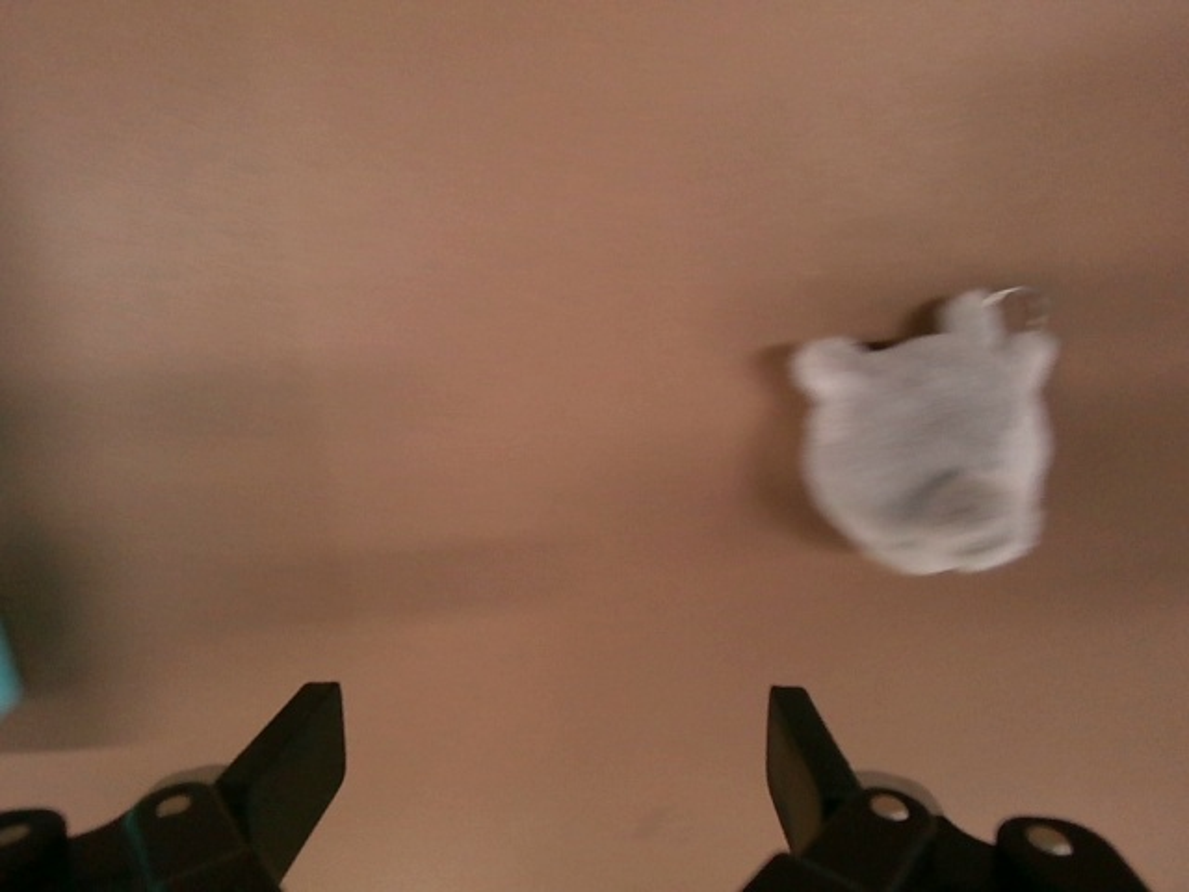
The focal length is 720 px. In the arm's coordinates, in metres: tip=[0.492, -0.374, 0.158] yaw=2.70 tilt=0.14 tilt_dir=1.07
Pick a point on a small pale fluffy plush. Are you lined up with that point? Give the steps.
Small pale fluffy plush: pixel (931, 441)
Where the gripper would land: (580, 512)
Error right in the image ≈ 0.132 m
Error up in the image ≈ 0.041 m
Image right, in the arm's axes = (cos(yaw), sin(yaw)) = (cos(2.70), sin(2.70)) = (-0.904, 0.427)
Image up, in the arm's axes = (-sin(yaw), cos(yaw)) = (-0.427, -0.904)
Move = error right · image right + error up · image up = 0.132 · (-0.904, 0.427) + 0.041 · (-0.427, -0.904) = (-0.137, 0.019) m
New position = tip + move = (0.492, -0.374) + (-0.137, 0.019) = (0.355, -0.355) m
Length of the move = √((-0.137)² + 0.019²) = 0.138 m
Lined up (within 0.02 m)? 0.138 ≥ 0.02, so no
